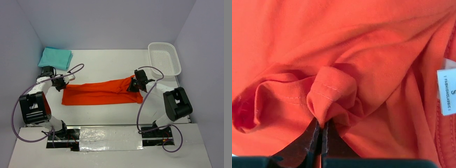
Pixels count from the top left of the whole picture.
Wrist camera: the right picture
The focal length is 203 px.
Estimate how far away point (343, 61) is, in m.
0.14
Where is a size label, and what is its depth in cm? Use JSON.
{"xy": [450, 87], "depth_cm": 10.8}
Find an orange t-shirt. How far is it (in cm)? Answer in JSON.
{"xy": [331, 94], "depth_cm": 12.6}
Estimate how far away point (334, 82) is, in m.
0.13
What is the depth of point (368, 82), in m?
0.13
